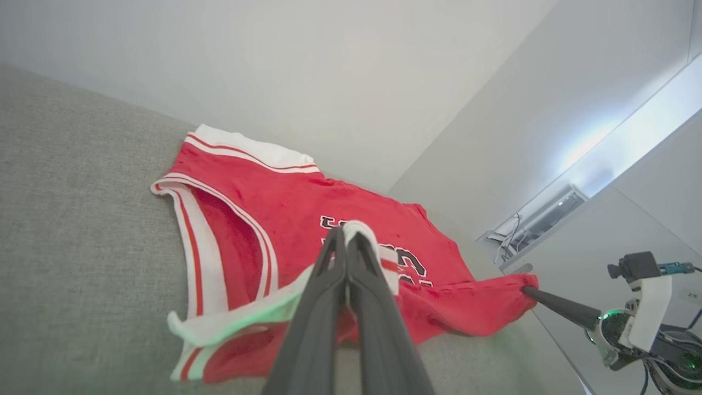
Input: What's the distance from my viewpoint to the spot at (254, 292)?
A: 0.18 meters
B: 0.12 meters
C: 0.07 meters
D: 0.29 meters
Output: A
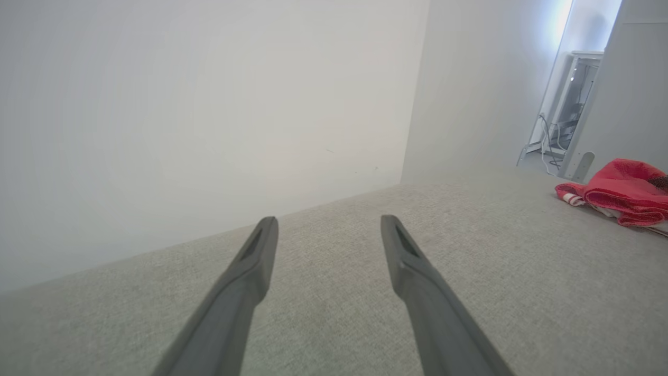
Input: What's the distance from my viewpoint to the spot at (124, 47)?
A: 0.31 meters
B: 0.64 meters
C: 0.15 meters
Output: A
